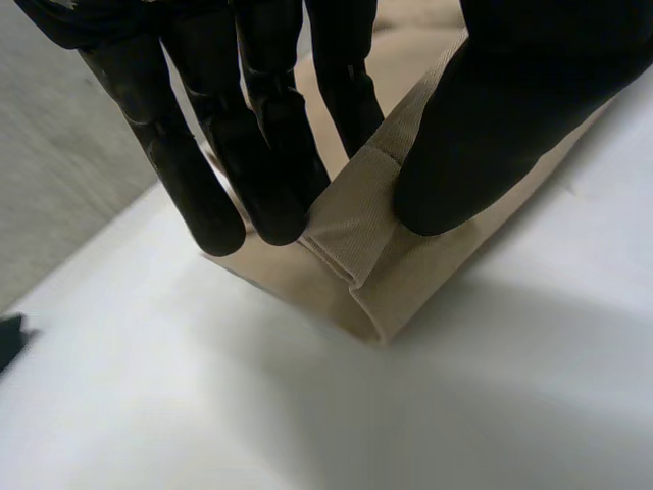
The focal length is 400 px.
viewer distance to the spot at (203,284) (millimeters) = 233
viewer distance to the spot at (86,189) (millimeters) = 531
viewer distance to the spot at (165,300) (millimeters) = 243
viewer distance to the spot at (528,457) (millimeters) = 101
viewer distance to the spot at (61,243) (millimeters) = 516
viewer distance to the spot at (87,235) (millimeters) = 534
